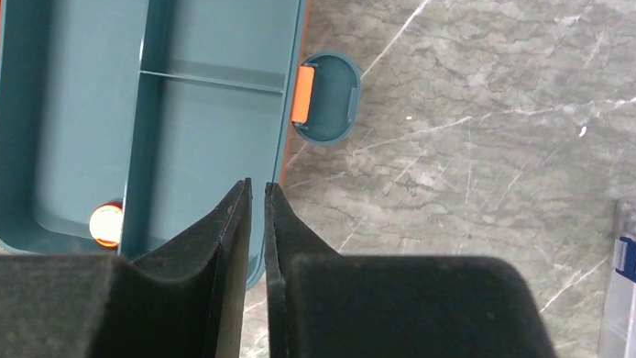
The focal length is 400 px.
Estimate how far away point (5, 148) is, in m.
0.217
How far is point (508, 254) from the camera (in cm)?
31.2
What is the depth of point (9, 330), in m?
0.030
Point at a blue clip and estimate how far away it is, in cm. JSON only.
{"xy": [632, 261], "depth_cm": 27.0}
